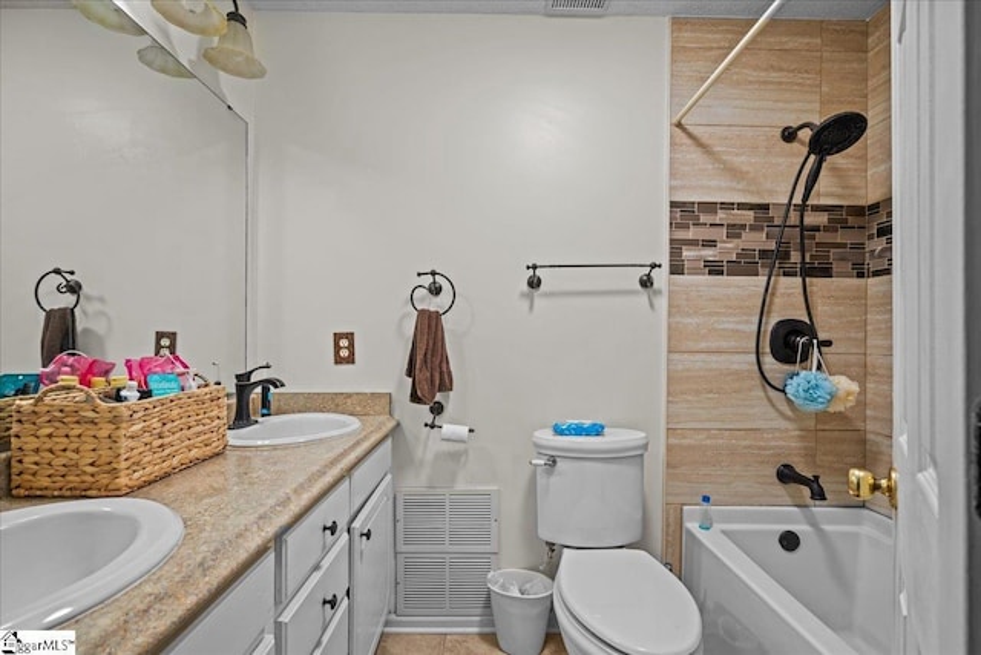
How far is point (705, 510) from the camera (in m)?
2.100
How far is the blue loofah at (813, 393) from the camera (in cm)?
194.8
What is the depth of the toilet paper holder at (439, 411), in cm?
211.5
